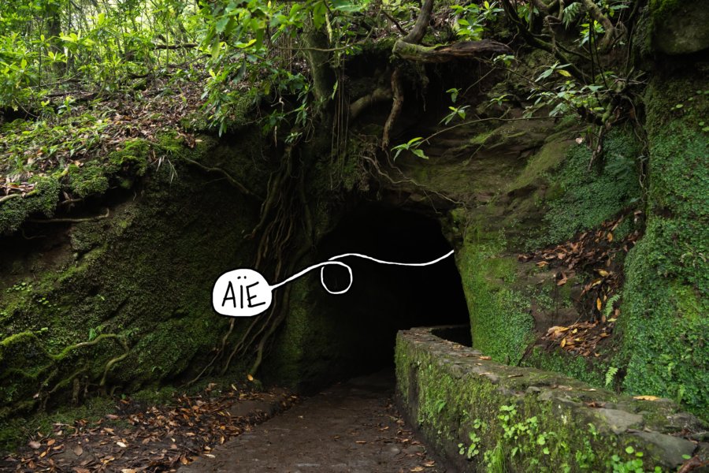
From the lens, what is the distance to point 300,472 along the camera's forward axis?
428cm

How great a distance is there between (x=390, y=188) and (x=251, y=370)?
3504 mm

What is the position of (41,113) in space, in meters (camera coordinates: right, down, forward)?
(-4.90, -1.93, 7.63)

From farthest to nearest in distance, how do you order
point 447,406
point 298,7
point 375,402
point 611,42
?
point 375,402 → point 611,42 → point 447,406 → point 298,7

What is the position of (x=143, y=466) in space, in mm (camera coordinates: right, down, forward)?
(-1806, 1968, 4180)

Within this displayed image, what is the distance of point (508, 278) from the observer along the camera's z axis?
5.71 m

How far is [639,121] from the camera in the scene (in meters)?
4.88

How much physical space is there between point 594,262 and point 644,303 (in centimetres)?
138

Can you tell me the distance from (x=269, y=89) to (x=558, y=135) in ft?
12.0

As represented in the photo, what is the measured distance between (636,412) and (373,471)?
2574 millimetres

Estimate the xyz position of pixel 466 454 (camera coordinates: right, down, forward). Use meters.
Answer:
(0.81, 1.58, 3.54)

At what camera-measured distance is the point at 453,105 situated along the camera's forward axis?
746cm

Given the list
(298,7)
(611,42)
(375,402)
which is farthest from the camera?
(375,402)

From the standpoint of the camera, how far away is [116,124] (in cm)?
651

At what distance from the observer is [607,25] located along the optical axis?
502 cm

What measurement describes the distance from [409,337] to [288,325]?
247 cm

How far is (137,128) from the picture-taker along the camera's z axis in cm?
639

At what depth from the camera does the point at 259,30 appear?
10.5 feet

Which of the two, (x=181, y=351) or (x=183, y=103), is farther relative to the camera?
(x=183, y=103)

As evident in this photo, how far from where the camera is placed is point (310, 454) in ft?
15.7

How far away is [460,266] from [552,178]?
67.1 inches

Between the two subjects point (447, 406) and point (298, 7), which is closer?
point (298, 7)

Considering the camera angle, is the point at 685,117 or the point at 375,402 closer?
the point at 685,117
